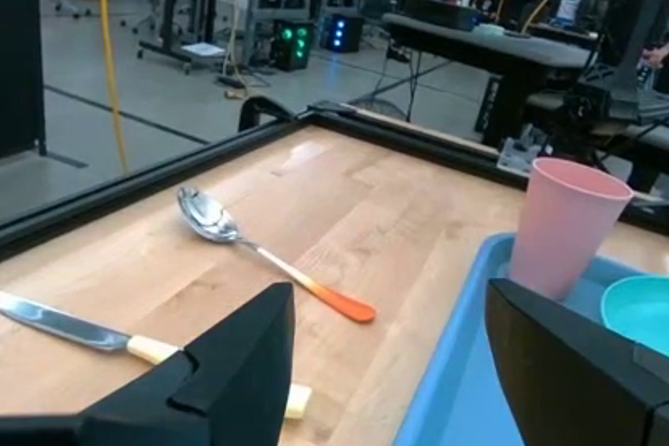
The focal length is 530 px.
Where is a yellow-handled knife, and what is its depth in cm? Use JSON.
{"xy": [50, 320], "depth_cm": 30.6}
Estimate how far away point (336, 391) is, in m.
0.316
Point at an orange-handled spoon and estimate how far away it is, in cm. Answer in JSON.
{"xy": [209, 218], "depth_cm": 43.8}
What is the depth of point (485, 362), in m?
0.377
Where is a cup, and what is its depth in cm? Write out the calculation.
Location: (576, 201)
Edges: (522, 208), (598, 246)
Size in the image = sqrt((598 - 522)^2 + (246 - 208)^2) = 85 px
Physical size: about 6.7 cm
Distance = focal length * physical size / size in the image = 530 * 6.7 / 85 = 41.8 cm
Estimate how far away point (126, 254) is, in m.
0.386
